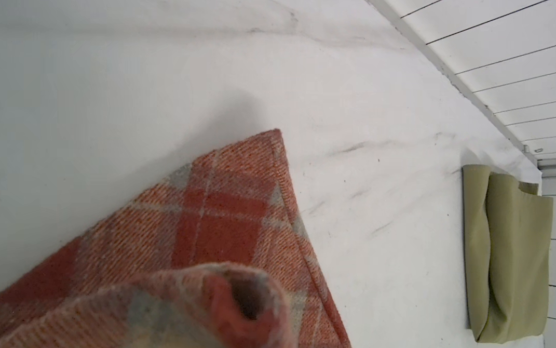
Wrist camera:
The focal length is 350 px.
Question: Tell me which of pixel column 380, row 252 and pixel column 23, row 277 sits nearer to the lens.
Answer: Pixel column 23, row 277.

Question: Tell me which of pixel column 83, row 239 and pixel column 186, row 153 sits nearer to the lens.
Answer: Pixel column 83, row 239.

Question: Tell me which of pixel column 398, row 45 and pixel column 282, row 168 sits nearer to the lens.
Answer: Pixel column 282, row 168.

Question: I'd like the distance from the camera to pixel column 402, row 338.
Answer: 317 mm.

Question: Estimate the real-world distance between pixel column 282, row 168 and pixel column 186, row 153.
Answer: 64 mm.

